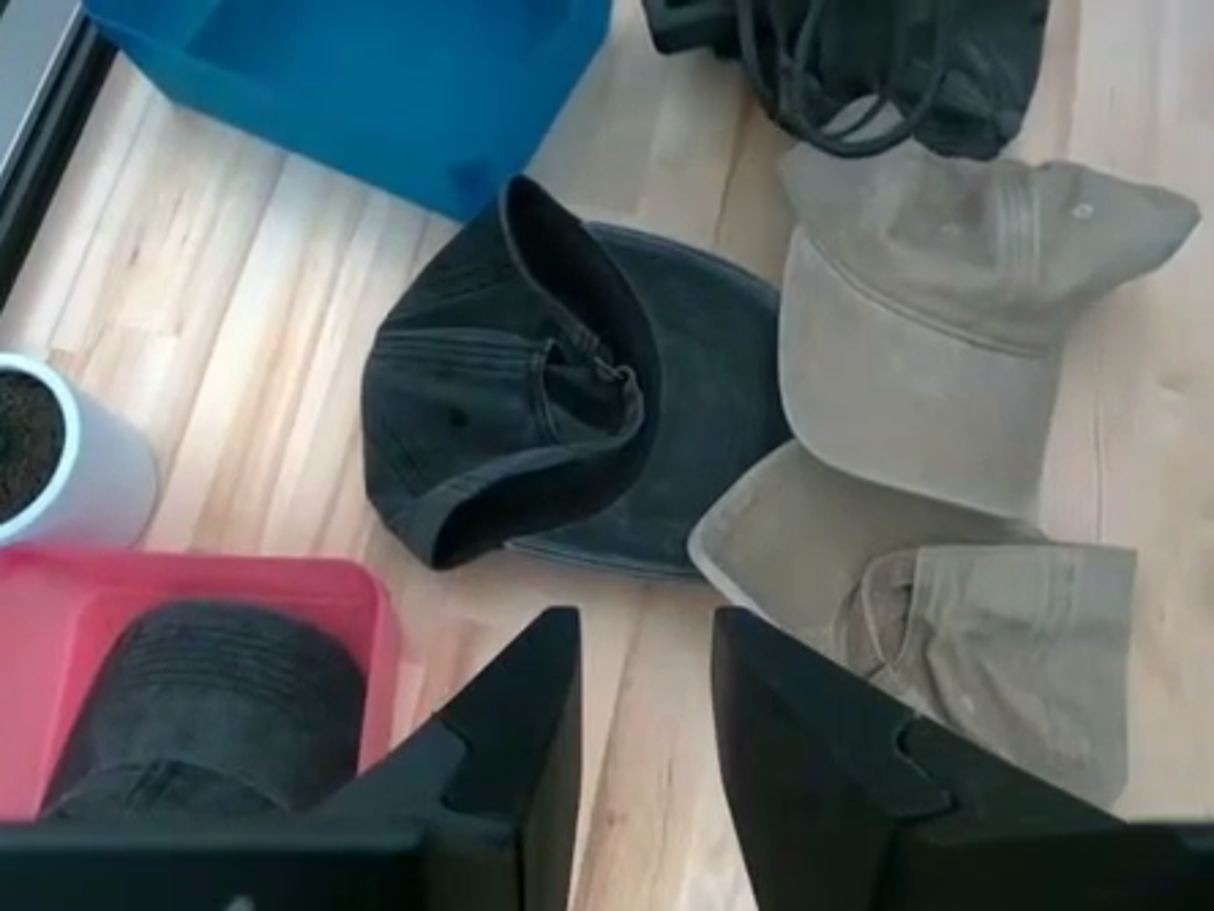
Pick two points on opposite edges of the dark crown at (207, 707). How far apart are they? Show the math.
True size ~ 10.8 cm
Edges: (79, 712), (363, 703)
Size in pixels = sqrt((363 - 79)**2 + (712 - 703)**2) = 284 px
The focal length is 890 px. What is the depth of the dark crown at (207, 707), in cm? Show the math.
Depth = focal length * true size / size in pixels = 890 * 10.8 / 284 = 33.8 cm
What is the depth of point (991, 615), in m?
0.40
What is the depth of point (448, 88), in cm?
53.2
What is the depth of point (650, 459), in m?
0.44
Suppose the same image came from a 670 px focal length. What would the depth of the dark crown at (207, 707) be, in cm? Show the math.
Depth = focal length * true size / size in pixels = 670 * 10.8 / 284 = 25.5 cm
